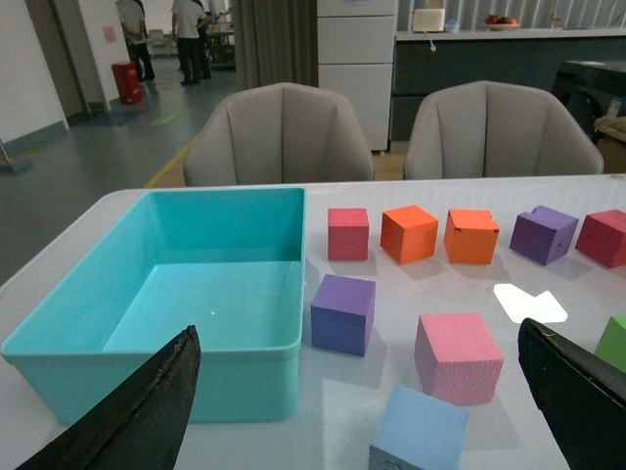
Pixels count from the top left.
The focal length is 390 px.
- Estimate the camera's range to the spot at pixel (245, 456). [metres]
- Looks like 0.334 metres.
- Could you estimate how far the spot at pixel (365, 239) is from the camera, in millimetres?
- 569 millimetres from the camera.
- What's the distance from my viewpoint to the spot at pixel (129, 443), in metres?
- The spot at pixel (129, 443) sits about 0.068 metres away.
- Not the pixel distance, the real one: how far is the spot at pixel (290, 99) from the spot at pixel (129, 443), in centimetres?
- Around 104.0 centimetres, point to point.
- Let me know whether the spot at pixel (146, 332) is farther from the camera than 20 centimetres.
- Yes
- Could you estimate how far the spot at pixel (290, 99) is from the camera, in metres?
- It's roughly 1.025 metres from the lens.
